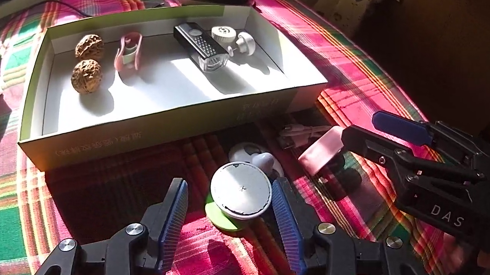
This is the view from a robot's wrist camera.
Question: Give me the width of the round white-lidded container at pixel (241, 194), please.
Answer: 34 mm, roughly.

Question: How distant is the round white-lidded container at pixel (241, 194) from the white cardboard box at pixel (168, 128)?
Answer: Somewhere around 64 mm.

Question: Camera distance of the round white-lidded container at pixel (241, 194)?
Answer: The camera is 119 mm from the round white-lidded container at pixel (241, 194).

